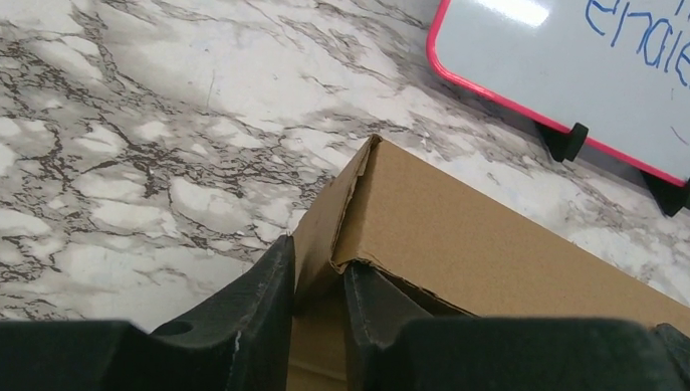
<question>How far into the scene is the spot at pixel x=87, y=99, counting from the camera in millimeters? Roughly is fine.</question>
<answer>202 mm.</answer>
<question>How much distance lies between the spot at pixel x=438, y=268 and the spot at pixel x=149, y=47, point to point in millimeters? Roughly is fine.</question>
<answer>Around 204 mm.</answer>
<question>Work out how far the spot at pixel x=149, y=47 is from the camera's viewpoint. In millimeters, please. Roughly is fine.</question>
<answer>It's 237 mm away.</answer>
